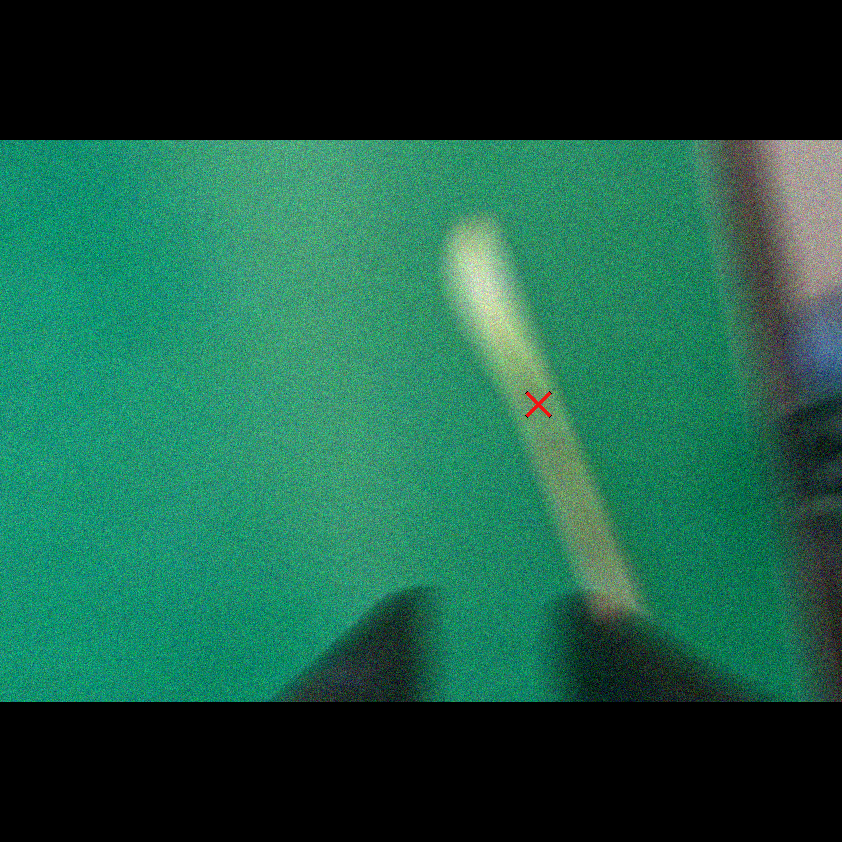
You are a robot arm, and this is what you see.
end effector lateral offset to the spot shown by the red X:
3.1 cm to the right.
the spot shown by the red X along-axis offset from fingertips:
17.5 cm.
